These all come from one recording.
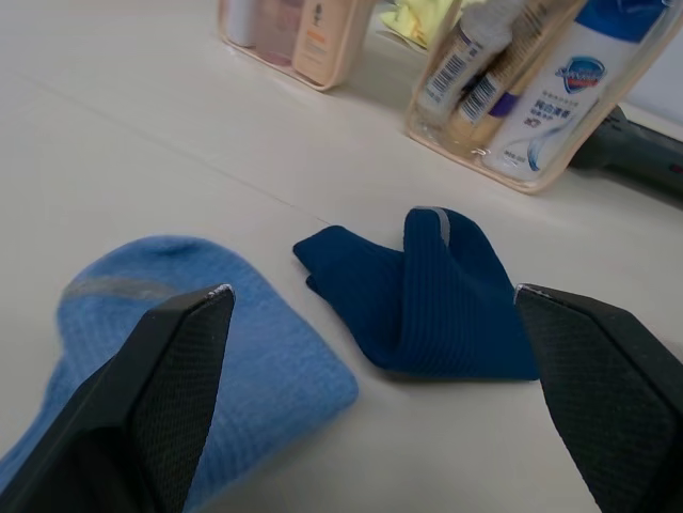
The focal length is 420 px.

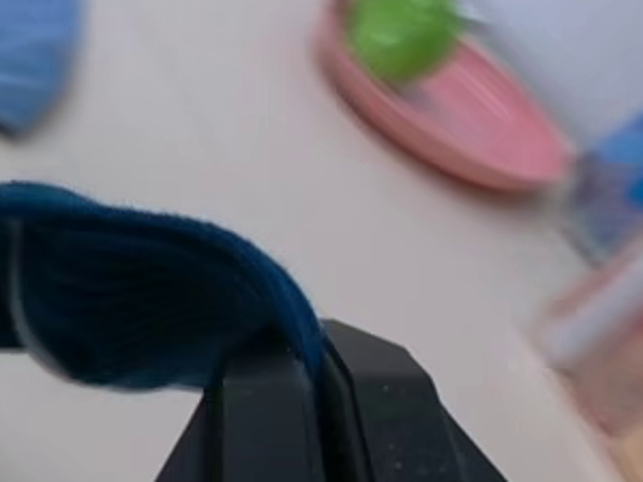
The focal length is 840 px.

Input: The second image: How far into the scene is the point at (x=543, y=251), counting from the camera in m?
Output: 0.509
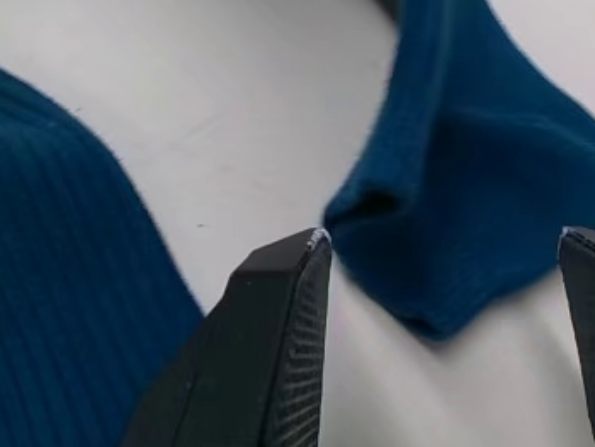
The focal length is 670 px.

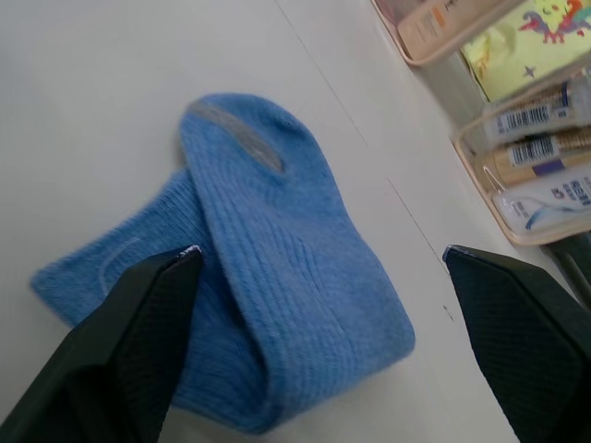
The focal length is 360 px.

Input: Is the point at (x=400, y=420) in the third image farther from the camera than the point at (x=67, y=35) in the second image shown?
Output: no
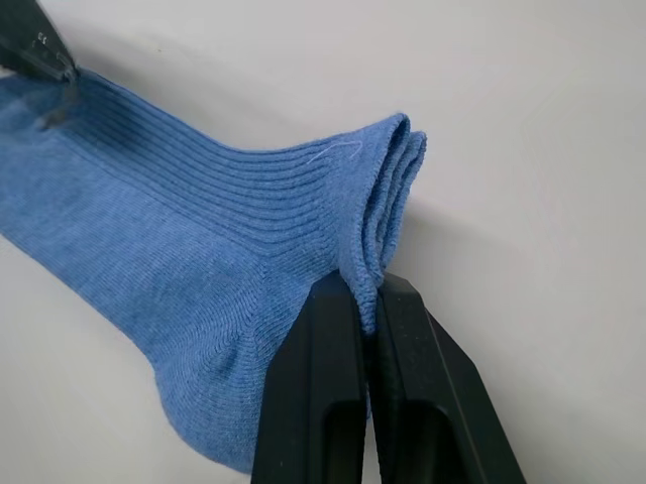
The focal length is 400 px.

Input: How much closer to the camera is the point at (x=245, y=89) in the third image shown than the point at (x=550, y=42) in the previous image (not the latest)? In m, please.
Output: 0.235
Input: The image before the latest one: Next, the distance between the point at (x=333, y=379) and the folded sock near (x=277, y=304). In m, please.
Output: 0.022
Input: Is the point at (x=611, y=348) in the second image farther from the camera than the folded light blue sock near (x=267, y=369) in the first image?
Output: yes
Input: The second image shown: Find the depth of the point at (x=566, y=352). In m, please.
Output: 0.441
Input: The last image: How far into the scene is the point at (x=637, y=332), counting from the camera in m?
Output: 0.113
